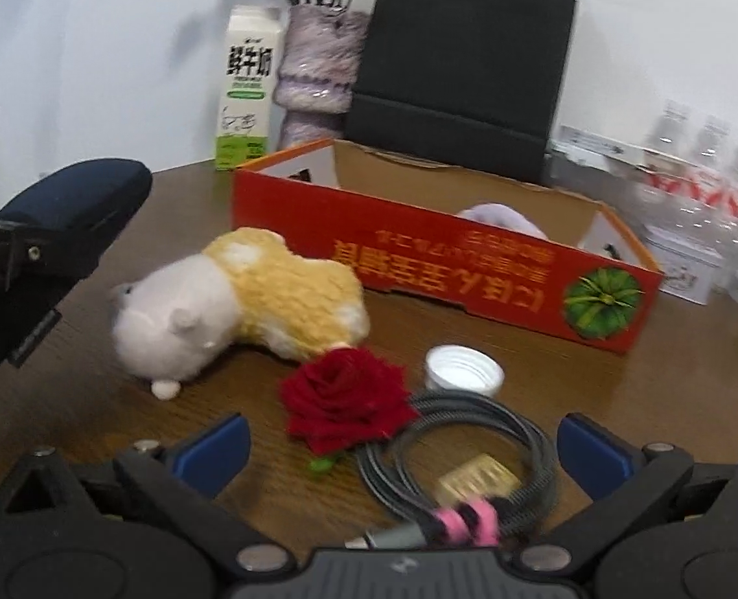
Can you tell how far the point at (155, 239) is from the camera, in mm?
I'd say 387 millimetres.

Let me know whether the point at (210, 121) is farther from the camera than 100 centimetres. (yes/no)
No.

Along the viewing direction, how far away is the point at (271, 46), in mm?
The point at (271, 46) sits about 567 millimetres away.

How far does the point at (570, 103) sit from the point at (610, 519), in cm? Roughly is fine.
Looks like 64 centimetres.

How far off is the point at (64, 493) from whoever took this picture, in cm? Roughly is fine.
Its depth is about 7 centimetres.

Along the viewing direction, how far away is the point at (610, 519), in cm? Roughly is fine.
Maybe 6 centimetres.

